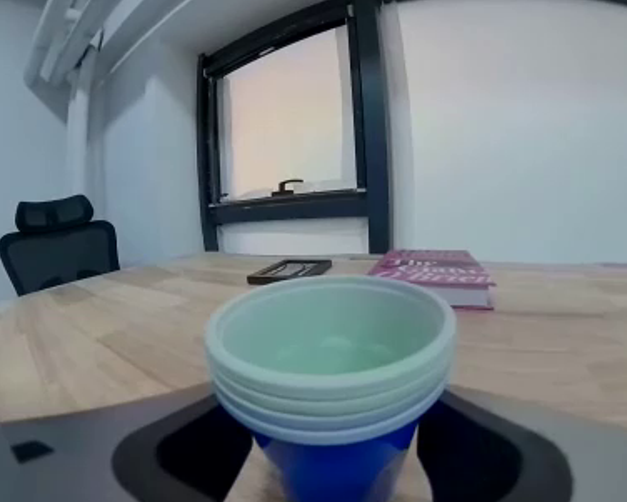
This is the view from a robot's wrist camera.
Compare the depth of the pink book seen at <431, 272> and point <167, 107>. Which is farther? My answer is point <167, 107>.
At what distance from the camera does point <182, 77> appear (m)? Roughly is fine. It's about 1.10 m away.
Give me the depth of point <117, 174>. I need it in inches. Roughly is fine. That's 51 in.
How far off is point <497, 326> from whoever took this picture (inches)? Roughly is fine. It's 8 in away.
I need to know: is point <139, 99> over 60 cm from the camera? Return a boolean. True
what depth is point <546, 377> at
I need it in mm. Close to 129 mm.
